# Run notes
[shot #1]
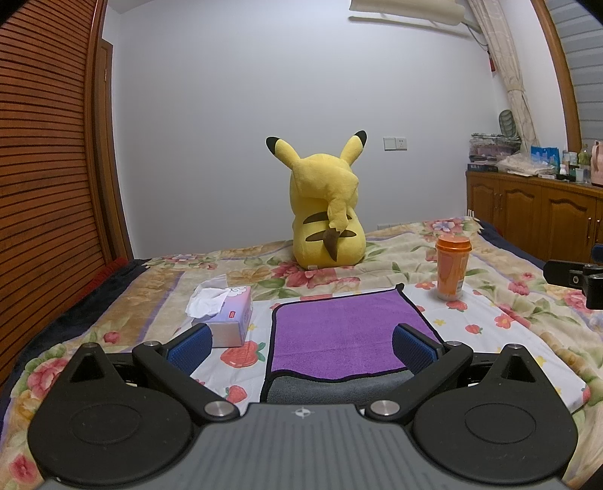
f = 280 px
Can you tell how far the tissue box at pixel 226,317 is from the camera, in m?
0.486

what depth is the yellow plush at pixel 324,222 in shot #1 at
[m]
0.855

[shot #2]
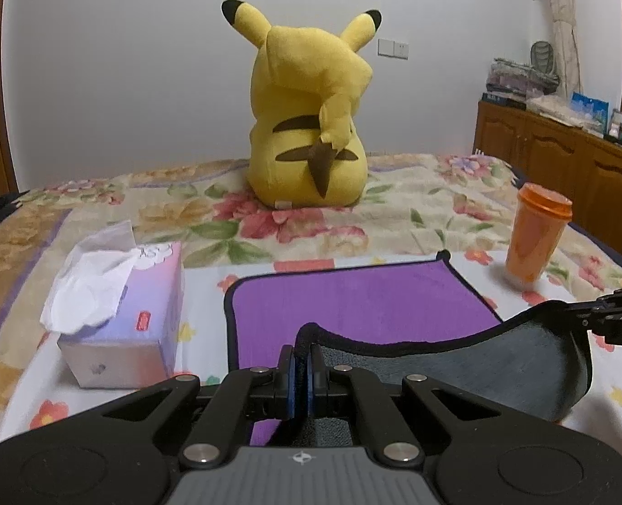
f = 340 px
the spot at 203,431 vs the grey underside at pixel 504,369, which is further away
grey underside at pixel 504,369

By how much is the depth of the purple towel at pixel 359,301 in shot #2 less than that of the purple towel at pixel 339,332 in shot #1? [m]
0.140

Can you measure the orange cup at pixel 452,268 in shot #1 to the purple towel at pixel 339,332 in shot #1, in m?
0.280

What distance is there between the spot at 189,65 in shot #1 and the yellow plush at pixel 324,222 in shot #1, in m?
1.648

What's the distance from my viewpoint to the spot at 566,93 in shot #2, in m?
1.288

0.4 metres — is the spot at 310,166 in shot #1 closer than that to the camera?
no

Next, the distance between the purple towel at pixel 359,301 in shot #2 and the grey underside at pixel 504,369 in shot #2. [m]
0.182

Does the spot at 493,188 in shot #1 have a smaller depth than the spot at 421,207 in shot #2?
no

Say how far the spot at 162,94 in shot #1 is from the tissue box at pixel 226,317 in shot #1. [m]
1.859

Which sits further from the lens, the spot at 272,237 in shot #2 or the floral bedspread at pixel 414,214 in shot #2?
floral bedspread at pixel 414,214 in shot #2

